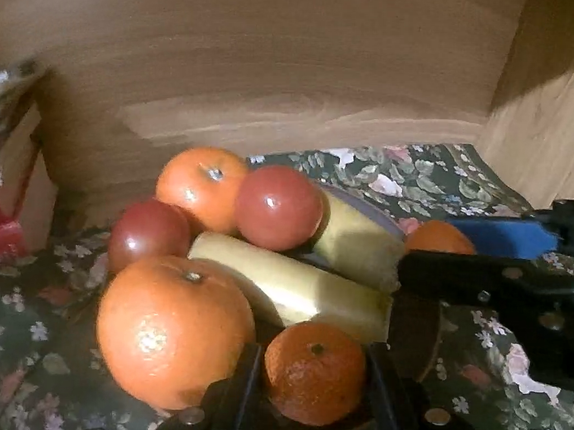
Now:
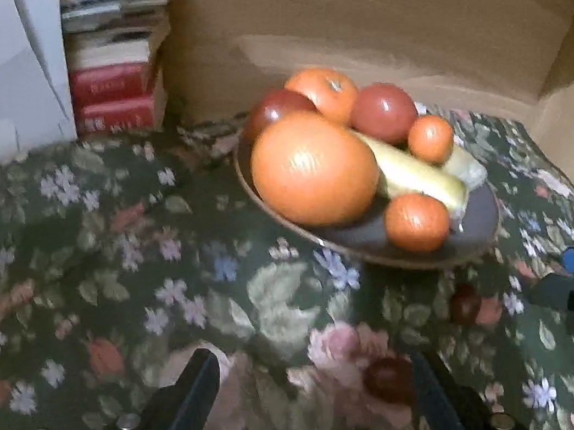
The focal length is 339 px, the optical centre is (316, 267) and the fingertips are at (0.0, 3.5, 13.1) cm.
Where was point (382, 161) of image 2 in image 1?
[267, 287]
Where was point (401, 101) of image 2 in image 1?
[292, 192]
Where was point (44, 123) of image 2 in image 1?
out of view
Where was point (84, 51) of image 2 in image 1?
out of view
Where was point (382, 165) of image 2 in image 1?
[269, 292]
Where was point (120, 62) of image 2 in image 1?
out of view
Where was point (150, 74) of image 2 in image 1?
[15, 190]
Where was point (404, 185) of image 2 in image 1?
[300, 310]
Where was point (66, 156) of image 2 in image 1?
out of view
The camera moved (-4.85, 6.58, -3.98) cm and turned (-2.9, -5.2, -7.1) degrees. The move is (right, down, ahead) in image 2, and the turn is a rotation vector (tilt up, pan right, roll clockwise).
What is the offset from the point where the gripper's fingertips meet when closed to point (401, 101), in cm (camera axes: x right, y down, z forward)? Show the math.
Match in image 1: (292, 192)
Lens distortion: too large to triangulate
Depth by eye ≈ 20.3 cm
Right of the camera ≈ 5.7 cm
Down from the camera ≈ -11.2 cm
From the fingertips = (right, down, depth) − fingertips = (5.7, -11.2, 20.3) − (0.0, 3.5, 13.1) = (5.7, -14.7, 7.2) cm
Would the fingertips close on that exact spot? no
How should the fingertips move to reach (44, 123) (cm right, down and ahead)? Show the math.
Match in image 1: out of view, so can't triangulate
Depth by eye ≈ 16.1 cm
Right of the camera ≈ -18.8 cm
Down from the camera ≈ -10.0 cm
From the fingertips = (right, down, depth) − fingertips = (-18.8, -10.0, 16.1) − (0.0, 3.5, 13.1) = (-18.8, -13.5, 3.0) cm
Would the fingertips close on that exact spot? no
